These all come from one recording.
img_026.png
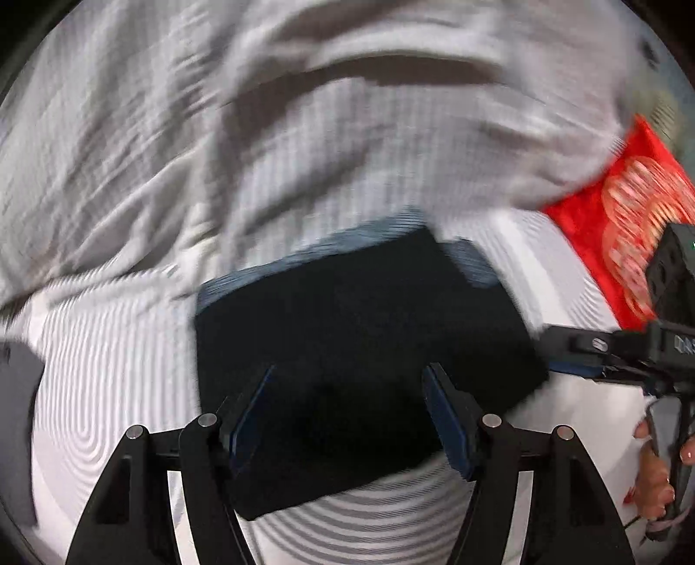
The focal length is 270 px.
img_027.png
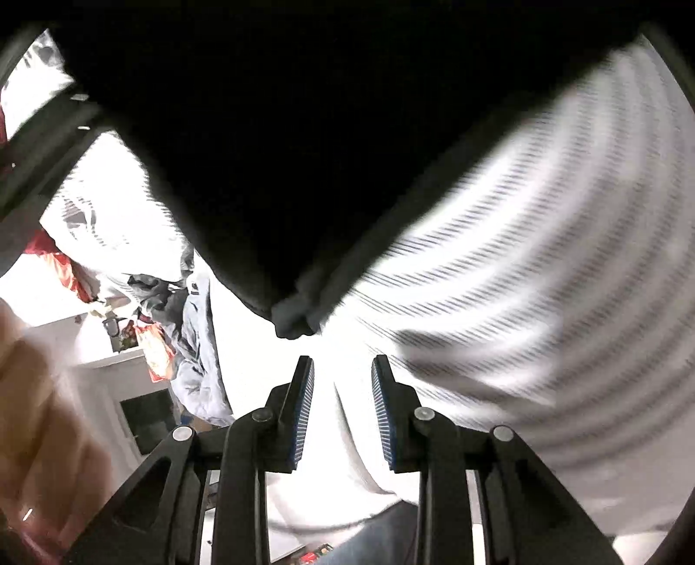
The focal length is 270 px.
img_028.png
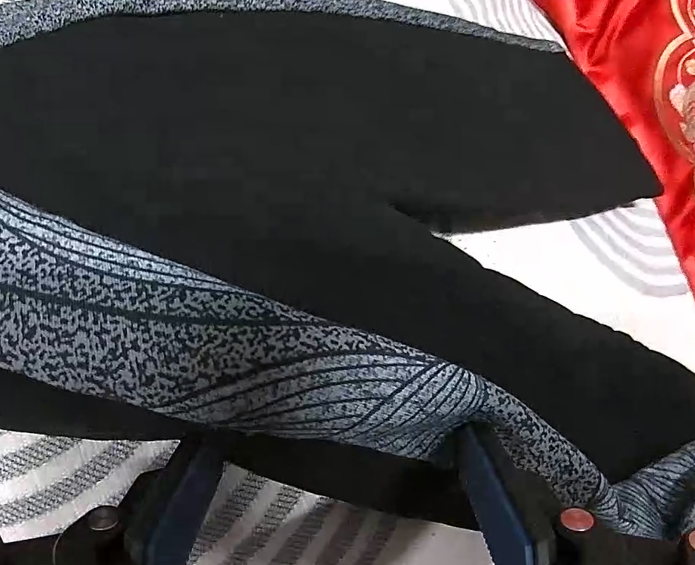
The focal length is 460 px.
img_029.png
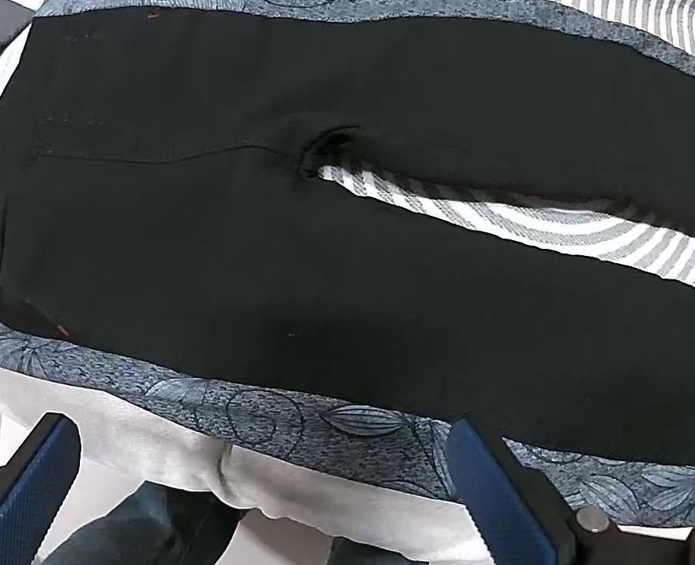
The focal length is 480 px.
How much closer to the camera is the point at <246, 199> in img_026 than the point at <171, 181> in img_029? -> 5.9 centimetres
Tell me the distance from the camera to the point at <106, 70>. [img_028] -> 14.6 centimetres
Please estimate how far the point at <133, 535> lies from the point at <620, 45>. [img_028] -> 40.8 centimetres
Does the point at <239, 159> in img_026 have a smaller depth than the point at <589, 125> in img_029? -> yes
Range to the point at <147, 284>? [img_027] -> 82.8 centimetres
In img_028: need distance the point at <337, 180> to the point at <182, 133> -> 5.9 centimetres
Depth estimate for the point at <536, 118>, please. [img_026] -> 22.5 centimetres
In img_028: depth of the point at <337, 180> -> 16.5 centimetres
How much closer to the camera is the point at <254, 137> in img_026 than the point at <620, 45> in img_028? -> 7.9 centimetres
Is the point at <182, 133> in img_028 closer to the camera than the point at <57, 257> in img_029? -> yes
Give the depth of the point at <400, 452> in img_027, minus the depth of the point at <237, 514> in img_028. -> -5.9 centimetres
